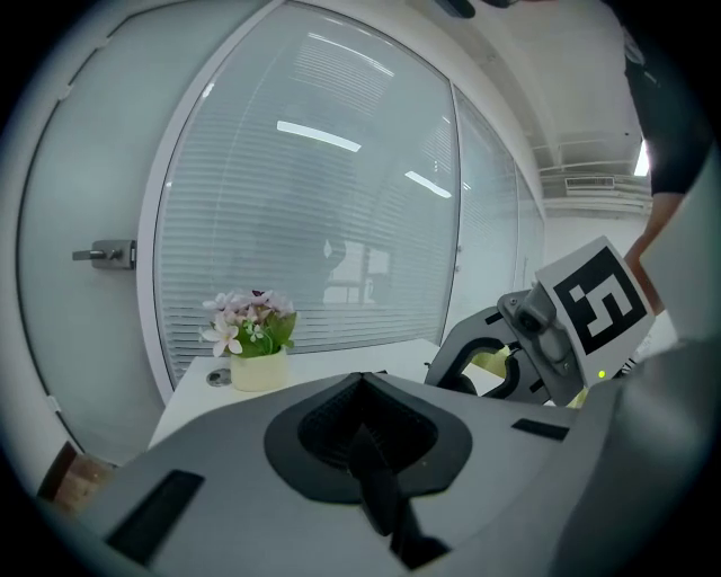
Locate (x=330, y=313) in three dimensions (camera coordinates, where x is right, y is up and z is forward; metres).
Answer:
(-0.086, -0.071, 0.501)

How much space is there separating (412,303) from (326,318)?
1.132 feet

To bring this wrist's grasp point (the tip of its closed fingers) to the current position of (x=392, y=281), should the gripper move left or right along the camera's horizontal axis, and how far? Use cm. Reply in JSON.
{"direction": "right", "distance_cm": 10.8}

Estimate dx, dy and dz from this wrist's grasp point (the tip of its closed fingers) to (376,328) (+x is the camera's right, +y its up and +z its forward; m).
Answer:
(0.053, -0.081, 0.476)

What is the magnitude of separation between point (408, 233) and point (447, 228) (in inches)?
9.51

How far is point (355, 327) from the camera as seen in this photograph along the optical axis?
0.547m

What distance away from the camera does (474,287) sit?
2.733ft

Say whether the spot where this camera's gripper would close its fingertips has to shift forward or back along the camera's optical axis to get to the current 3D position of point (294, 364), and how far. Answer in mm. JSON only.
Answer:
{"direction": "forward", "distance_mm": 293}

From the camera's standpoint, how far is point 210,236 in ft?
1.056

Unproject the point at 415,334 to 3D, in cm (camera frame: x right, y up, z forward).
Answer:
(23.4, -18.4, 68.2)

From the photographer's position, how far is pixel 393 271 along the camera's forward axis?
58.0 cm

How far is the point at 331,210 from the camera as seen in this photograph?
45.0 cm

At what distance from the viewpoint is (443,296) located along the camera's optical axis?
730mm

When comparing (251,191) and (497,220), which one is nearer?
(251,191)

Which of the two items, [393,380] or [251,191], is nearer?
[393,380]

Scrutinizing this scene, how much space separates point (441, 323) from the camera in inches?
29.74

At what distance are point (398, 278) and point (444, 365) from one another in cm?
46.8

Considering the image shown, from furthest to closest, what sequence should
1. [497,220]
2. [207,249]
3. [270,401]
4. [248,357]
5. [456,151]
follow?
[497,220] → [456,151] → [207,249] → [248,357] → [270,401]

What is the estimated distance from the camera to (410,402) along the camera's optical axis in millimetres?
65

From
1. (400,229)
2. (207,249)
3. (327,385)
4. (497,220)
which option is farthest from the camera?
(497,220)

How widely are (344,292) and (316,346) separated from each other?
0.186 m

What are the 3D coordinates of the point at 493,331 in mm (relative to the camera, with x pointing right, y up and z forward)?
(121, -37, 127)

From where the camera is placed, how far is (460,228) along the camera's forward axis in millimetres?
695

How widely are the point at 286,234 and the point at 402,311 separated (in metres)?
0.473

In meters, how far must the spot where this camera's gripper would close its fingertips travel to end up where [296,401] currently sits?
0.057

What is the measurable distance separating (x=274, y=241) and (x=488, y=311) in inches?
17.78

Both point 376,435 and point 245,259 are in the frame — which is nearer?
point 376,435
